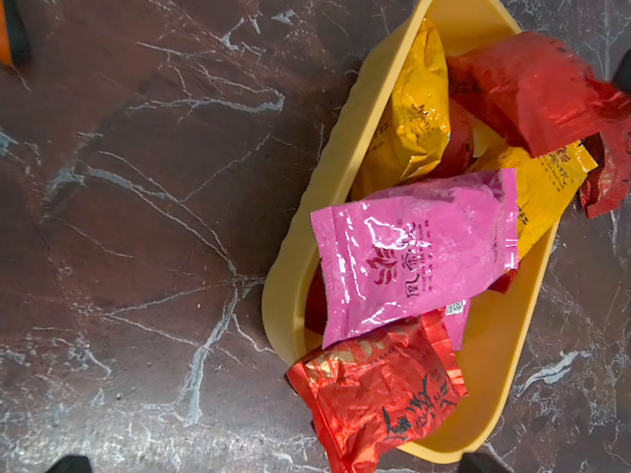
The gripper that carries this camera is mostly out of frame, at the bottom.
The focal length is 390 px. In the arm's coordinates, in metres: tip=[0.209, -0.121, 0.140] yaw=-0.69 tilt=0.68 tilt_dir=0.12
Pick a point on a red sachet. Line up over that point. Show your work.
Red sachet: pixel (373, 403)
Going straight down, the gripper lands at: (156, 352)
Gap right in the picture ≈ 0.066 m
Gap up in the picture ≈ -0.008 m
Picture right, in the arm's axes = (cos(yaw), sin(yaw)) = (cos(-0.69), sin(-0.69)) = (0.771, -0.637)
Picture up, in the arm's axes = (-sin(yaw), cos(yaw)) = (0.637, 0.771)
Move = gap right * picture right + gap up * picture up = 0.066 * (0.771, -0.637) + (-0.008) * (0.637, 0.771) = (0.046, -0.048) m
Target = tip + move = (0.209, -0.121) + (0.046, -0.048) = (0.255, -0.169) m
Distance to move = sqrt(0.046^2 + (-0.048)^2) = 0.066 m
Lined up to begin with (within 0.02 m)? 0.066 >= 0.02, so no
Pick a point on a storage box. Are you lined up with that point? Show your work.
Storage box: pixel (494, 337)
Going straight down, the gripper lands at: (156, 352)
Gap right in the picture ≈ 0.206 m
Gap up in the picture ≈ -0.003 m
Picture right, in the arm's axes = (cos(yaw), sin(yaw)) = (cos(-0.69), sin(-0.69)) = (0.771, -0.637)
Picture up, in the arm's axes = (-sin(yaw), cos(yaw)) = (0.637, 0.771)
Move = gap right * picture right + gap up * picture up = 0.206 * (0.771, -0.637) + (-0.003) * (0.637, 0.771) = (0.157, -0.134) m
Target = tip + move = (0.209, -0.121) + (0.157, -0.134) = (0.366, -0.255) m
Distance to move = sqrt(0.157^2 + (-0.134)^2) = 0.206 m
Lined up (within 0.02 m)? 0.206 >= 0.02, so no
